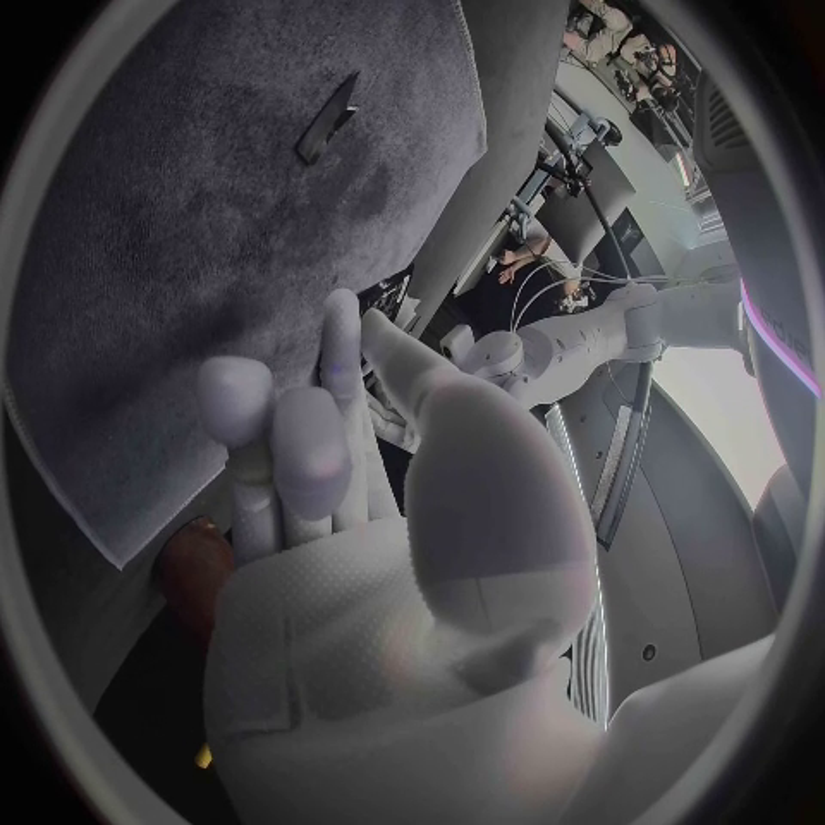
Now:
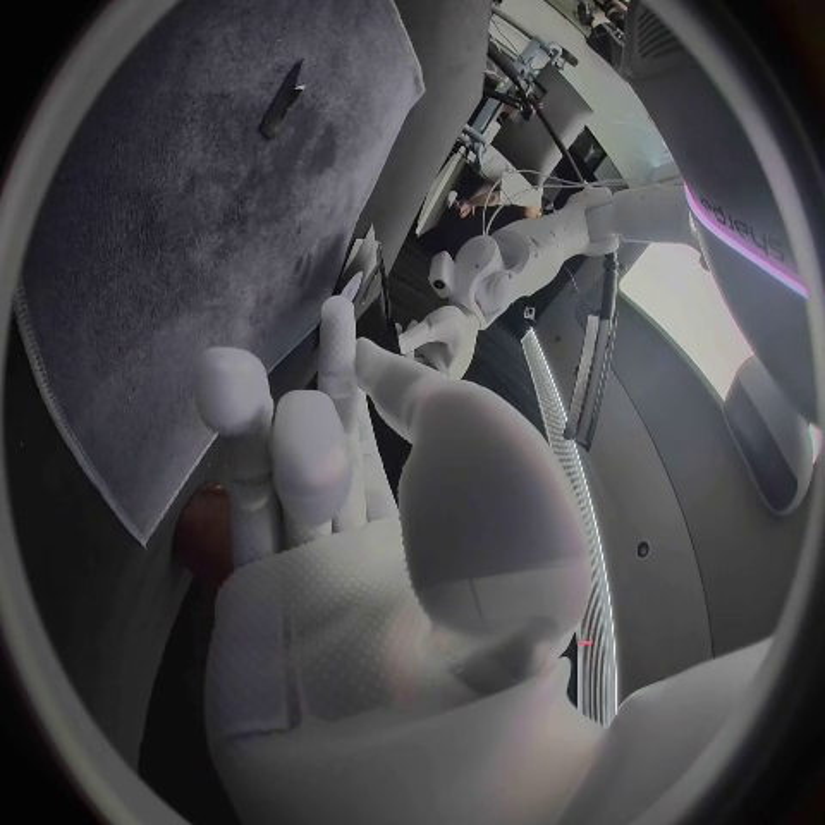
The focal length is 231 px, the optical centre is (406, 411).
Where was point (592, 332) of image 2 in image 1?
[623, 424]
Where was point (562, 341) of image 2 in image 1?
[588, 422]
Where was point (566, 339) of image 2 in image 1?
[591, 421]
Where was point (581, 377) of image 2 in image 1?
[608, 469]
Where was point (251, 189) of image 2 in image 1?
[279, 223]
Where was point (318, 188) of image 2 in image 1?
[362, 235]
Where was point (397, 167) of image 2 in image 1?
[448, 228]
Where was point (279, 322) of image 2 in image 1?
[301, 372]
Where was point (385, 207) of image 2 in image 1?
[430, 266]
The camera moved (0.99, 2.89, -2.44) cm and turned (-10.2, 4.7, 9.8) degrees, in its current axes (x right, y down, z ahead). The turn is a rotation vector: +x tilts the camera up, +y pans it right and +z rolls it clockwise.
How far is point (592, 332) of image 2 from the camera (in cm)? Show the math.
Same point in image 1: (623, 424)
Lens distortion: too large to triangulate
Estimated depth ≈ 64.2 cm
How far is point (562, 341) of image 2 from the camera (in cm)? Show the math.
Same point in image 1: (588, 422)
Lens distortion: too large to triangulate
Estimated depth ≈ 225.9 cm
